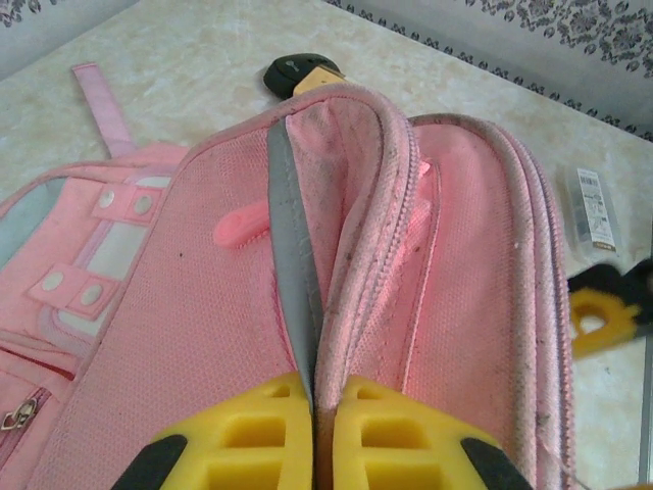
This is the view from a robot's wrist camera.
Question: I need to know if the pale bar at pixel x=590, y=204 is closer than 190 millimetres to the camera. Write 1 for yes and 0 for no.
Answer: 0

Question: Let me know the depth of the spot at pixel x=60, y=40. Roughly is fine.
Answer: That's 19 inches.

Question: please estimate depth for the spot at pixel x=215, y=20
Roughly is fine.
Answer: The depth is 21 inches.

